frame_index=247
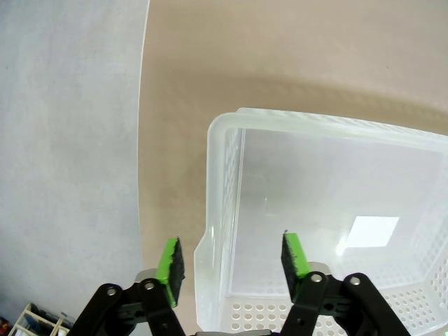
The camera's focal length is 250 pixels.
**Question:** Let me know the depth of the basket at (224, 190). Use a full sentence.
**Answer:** The camera is separated from the basket at (224, 190) by 118 mm.

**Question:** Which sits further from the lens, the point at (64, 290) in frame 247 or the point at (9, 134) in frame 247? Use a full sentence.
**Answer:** Of the pair the point at (9, 134) in frame 247 and the point at (64, 290) in frame 247, the one farther out is the point at (64, 290) in frame 247.

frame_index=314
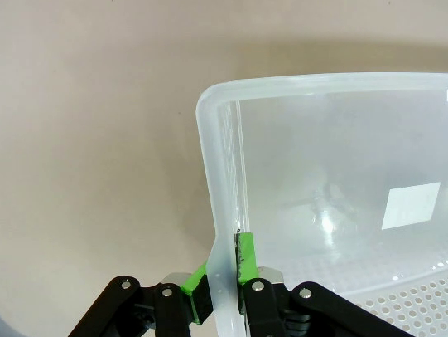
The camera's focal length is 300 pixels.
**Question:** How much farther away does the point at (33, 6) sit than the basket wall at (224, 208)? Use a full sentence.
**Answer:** From the camera, the point at (33, 6) is more distant than the basket wall at (224, 208) by 52 mm.

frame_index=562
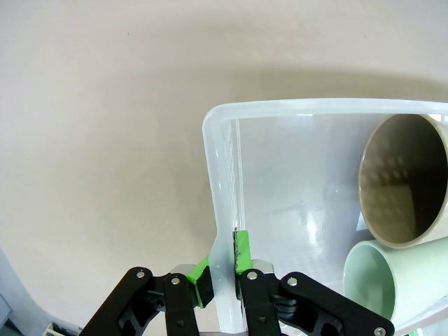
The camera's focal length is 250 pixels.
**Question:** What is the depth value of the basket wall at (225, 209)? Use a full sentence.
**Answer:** The depth of the basket wall at (225, 209) is 122 mm.

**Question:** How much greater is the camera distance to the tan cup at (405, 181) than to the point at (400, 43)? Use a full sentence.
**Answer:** The tan cup at (405, 181) is more remote from the camera than the point at (400, 43) by 38 mm.

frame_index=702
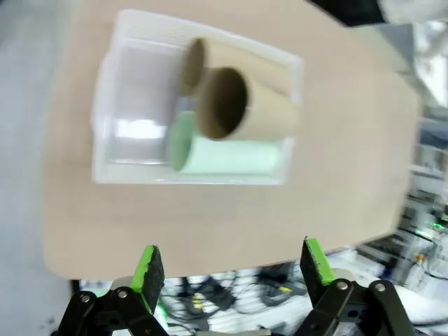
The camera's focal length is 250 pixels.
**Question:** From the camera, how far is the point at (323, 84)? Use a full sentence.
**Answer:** The camera sees the point at (323, 84) at a depth of 504 mm.

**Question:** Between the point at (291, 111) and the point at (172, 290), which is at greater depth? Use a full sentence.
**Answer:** In terms of distance to the camera, between the point at (291, 111) and the point at (172, 290) the larger belongs to the point at (172, 290).

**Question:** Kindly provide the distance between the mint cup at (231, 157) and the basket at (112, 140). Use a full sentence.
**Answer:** Measured in 3D, the distance from the mint cup at (231, 157) to the basket at (112, 140) is 174 mm.

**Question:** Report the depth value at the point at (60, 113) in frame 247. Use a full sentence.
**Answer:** The point at (60, 113) in frame 247 sits 1072 mm from the camera.

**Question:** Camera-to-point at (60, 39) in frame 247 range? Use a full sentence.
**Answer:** The depth at the point at (60, 39) in frame 247 is 917 mm.

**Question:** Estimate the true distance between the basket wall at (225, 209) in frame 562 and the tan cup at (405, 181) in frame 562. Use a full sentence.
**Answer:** The actual distance between the basket wall at (225, 209) in frame 562 and the tan cup at (405, 181) in frame 562 is close to 175 mm.

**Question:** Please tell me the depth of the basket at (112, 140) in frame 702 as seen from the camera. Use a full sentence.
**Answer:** The z-distance from the camera to the basket at (112, 140) in frame 702 is 341 mm.

